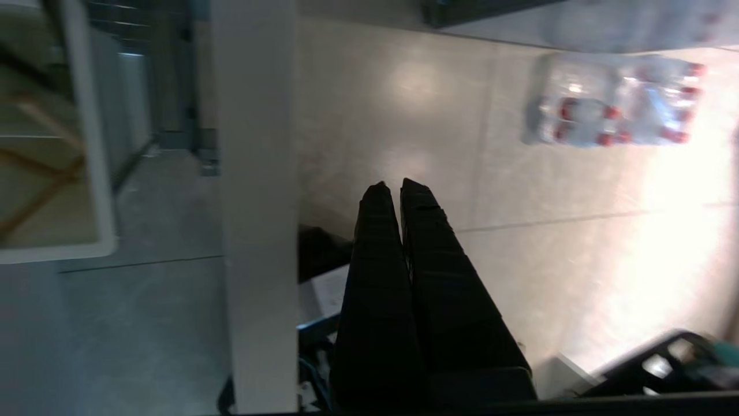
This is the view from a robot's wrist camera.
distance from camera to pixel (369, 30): 847 mm
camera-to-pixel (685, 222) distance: 1542 mm
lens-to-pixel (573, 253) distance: 1351 mm
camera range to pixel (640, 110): 1017 mm
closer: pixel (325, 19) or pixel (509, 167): pixel (325, 19)
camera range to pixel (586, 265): 1402 mm
